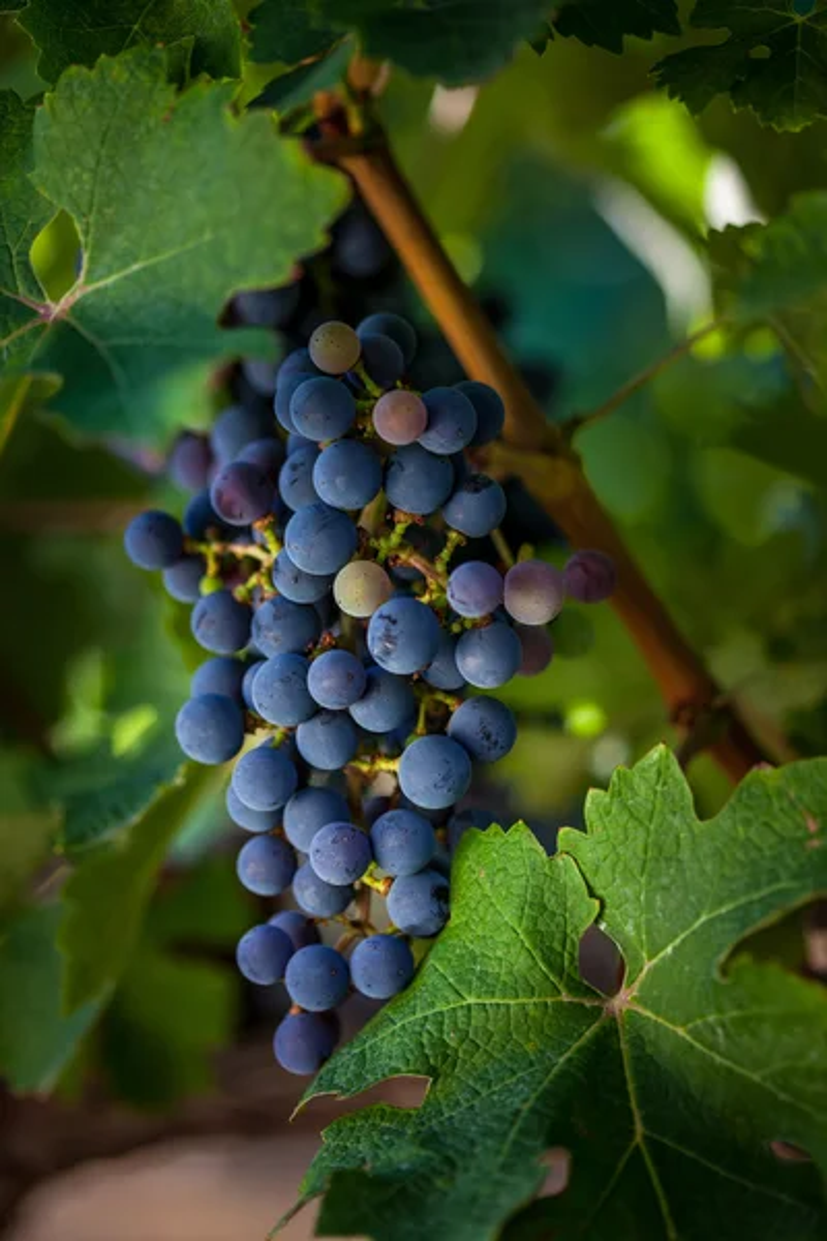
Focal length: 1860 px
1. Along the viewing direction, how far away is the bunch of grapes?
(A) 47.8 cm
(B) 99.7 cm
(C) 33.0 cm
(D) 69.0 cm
C
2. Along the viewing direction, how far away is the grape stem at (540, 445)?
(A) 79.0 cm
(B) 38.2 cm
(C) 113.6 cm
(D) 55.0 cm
B
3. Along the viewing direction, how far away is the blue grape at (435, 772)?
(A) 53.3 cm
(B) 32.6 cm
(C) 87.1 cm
B
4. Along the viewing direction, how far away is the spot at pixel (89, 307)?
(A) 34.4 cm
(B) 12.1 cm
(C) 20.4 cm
A
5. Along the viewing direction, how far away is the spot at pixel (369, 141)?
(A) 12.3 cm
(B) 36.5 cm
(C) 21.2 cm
B
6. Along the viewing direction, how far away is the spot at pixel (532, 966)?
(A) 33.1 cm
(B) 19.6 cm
A
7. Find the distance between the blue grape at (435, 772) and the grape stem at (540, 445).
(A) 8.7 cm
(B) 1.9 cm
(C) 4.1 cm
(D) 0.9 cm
A
